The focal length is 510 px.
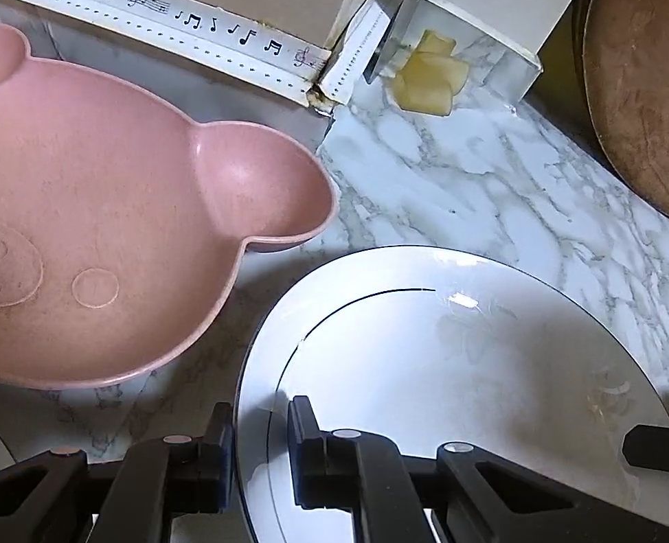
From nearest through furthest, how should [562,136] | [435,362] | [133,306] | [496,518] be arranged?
1. [496,518]
2. [133,306]
3. [435,362]
4. [562,136]

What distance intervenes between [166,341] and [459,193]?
0.227m

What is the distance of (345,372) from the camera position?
18.6 cm

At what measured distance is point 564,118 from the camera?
0.501m

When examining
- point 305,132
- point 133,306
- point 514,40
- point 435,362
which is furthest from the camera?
point 514,40

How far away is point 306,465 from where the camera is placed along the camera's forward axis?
10.6 cm

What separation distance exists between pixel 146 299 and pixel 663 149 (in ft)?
1.627

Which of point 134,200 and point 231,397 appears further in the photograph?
point 134,200

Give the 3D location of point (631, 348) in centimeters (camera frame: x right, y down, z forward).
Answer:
(21.5, 5.2, 32.1)

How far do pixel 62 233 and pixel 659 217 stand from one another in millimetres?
559

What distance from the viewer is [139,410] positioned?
0.568 feet

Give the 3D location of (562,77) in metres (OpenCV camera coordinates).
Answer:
(0.239, -0.197, 0.467)

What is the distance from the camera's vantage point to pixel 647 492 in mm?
182

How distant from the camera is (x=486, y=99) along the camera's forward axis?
439mm

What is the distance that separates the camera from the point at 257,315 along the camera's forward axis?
21.7 cm

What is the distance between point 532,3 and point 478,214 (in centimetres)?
21.8

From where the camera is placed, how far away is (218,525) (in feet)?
0.519

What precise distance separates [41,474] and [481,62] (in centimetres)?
45.5

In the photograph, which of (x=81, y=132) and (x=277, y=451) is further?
(x=81, y=132)

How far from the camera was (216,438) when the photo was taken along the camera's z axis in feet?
0.360

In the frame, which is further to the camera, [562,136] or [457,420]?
[562,136]

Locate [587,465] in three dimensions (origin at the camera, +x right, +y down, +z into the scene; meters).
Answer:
(0.116, 0.084, 0.199)

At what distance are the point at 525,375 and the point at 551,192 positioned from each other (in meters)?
0.223
